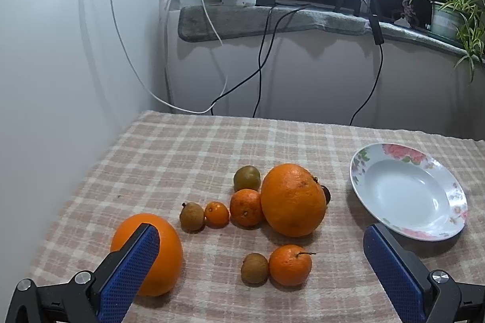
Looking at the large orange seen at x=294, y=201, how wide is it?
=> 70 millimetres, roughly.
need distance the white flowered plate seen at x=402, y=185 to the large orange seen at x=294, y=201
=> Estimated: 193 millimetres.
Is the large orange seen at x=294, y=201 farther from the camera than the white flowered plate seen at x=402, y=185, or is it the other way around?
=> The white flowered plate, by depth.
